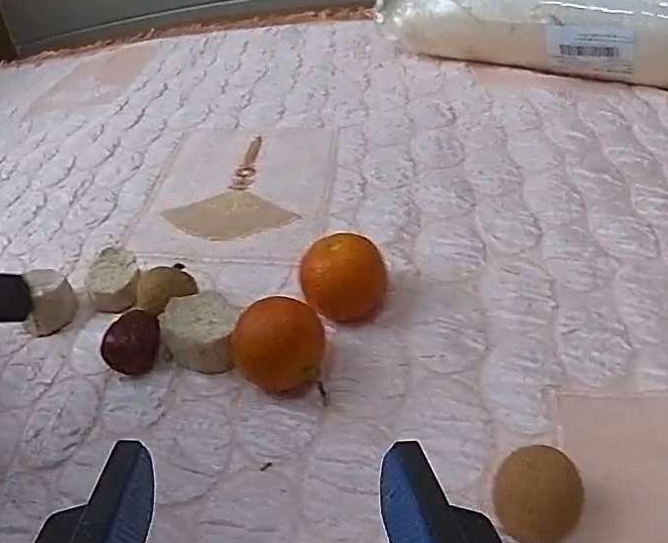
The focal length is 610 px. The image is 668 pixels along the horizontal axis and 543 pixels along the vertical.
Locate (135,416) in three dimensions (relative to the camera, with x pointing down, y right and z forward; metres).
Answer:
(0.053, -0.072, 0.212)

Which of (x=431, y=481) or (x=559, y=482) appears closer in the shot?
(x=431, y=481)

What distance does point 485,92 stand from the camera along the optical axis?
0.383 metres

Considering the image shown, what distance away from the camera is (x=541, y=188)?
11.66 inches

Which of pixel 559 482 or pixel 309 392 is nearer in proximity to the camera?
pixel 559 482

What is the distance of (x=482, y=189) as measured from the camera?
0.994 feet

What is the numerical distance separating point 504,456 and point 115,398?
143 mm

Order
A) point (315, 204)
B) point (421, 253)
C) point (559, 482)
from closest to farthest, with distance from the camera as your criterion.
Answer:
point (559, 482), point (421, 253), point (315, 204)

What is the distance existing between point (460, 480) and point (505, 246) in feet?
0.391

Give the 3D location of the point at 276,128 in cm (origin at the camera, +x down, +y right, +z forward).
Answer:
(-9.1, -3.5, 38.1)

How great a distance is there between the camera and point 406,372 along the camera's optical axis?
8.50 inches

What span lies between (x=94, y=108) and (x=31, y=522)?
0.368 metres

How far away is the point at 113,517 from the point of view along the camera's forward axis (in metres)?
0.087

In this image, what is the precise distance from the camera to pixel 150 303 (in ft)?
0.790

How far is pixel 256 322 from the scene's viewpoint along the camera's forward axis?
20.5 centimetres

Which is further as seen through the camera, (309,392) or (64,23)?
(64,23)

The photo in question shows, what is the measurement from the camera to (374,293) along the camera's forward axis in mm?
230

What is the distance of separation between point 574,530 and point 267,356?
11.3cm

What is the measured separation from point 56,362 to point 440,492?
0.194m

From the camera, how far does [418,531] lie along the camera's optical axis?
9.2 cm

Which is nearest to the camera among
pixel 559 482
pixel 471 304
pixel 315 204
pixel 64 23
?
pixel 559 482

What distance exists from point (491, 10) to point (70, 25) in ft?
2.091

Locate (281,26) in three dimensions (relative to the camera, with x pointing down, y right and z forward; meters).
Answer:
(-0.236, -0.046, 0.555)
